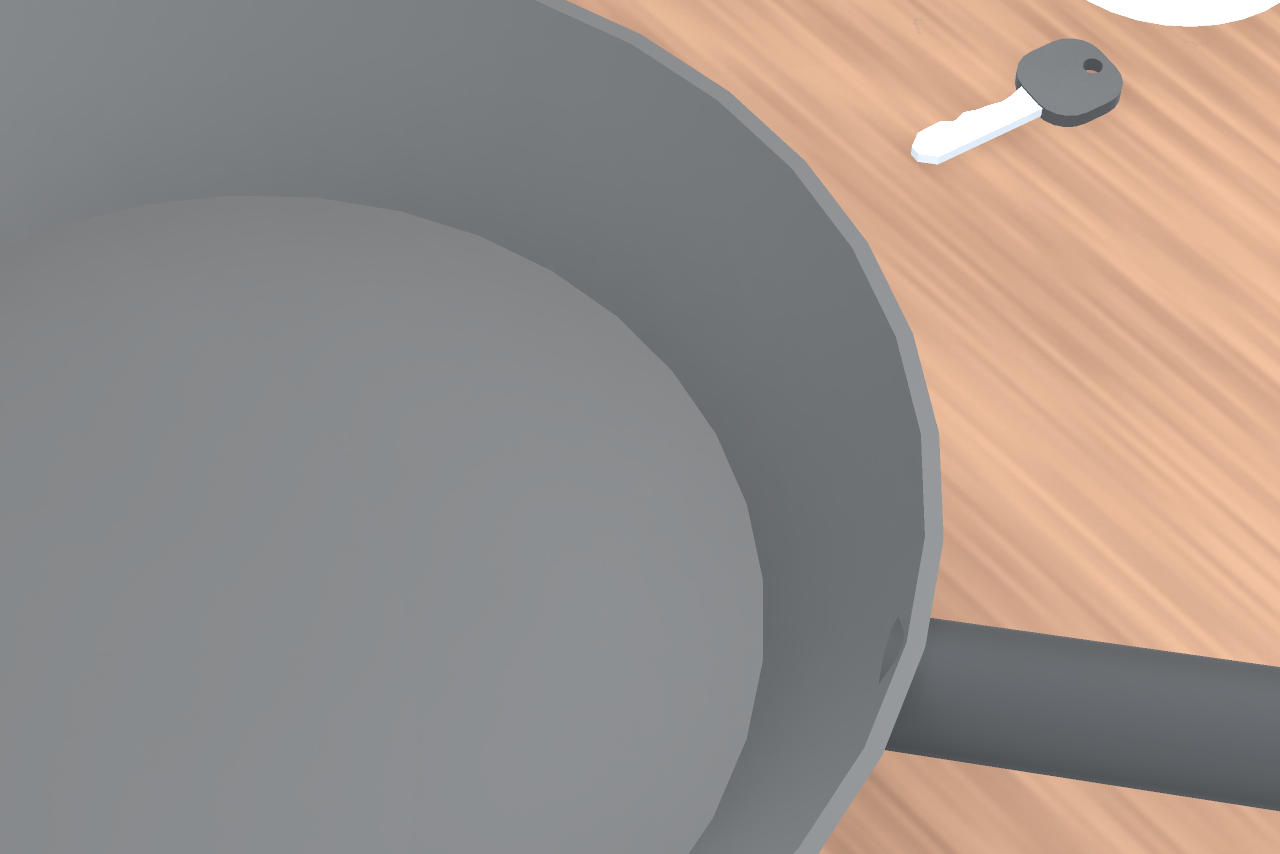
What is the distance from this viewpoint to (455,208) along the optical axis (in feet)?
1.917

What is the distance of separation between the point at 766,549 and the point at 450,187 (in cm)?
9.8

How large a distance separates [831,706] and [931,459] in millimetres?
44

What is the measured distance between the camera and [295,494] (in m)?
0.549

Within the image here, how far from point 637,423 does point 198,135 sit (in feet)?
0.335

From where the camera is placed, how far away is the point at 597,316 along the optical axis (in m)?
0.574

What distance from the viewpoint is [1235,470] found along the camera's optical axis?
1.837 ft

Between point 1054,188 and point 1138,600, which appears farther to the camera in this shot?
point 1054,188

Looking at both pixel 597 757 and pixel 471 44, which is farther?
pixel 471 44

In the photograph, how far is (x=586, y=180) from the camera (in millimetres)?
571

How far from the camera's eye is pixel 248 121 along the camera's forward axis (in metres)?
0.584

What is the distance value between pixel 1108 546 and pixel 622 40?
0.125 meters

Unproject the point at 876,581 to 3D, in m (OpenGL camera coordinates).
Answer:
(0.038, -0.025, -0.504)

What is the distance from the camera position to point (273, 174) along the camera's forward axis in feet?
1.930

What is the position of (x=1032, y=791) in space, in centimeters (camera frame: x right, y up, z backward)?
(6.6, -6.1, -52.0)

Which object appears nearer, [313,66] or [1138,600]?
[1138,600]

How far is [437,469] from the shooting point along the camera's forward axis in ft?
1.813

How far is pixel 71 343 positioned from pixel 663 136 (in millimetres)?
115

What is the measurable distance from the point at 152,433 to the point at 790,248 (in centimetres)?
11.9

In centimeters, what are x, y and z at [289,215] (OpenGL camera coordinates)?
(-6.6, 4.0, -58.7)

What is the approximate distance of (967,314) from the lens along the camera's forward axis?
581mm
